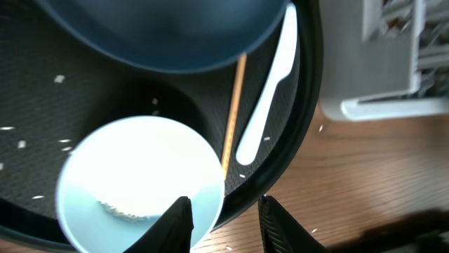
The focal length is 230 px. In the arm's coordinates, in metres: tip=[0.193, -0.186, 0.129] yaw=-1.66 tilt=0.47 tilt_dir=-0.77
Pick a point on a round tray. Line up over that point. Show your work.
Round tray: pixel (53, 109)
Where the gripper would land: (185, 152)
Gap right in the picture: about -0.107 m
Gap up in the picture: about 0.038 m
Picture right, in the arm's axes = (cos(yaw), sin(yaw)) = (cos(-1.66), sin(-1.66)) = (-0.089, -0.996)
Picture up, in the arm's axes = (-sin(yaw), cos(yaw)) = (0.996, -0.089)
Move = gap right * picture right + gap up * picture up = -0.107 * (-0.089, -0.996) + 0.038 * (0.996, -0.089) = (0.047, 0.103) m
Target = tip + move = (0.193, -0.186) + (0.047, 0.103) = (0.240, -0.083) m
Distance to move = sqrt(0.047^2 + 0.103^2) = 0.113 m
Lined up before the move (within 0.02 m)? 0.113 >= 0.02, so no
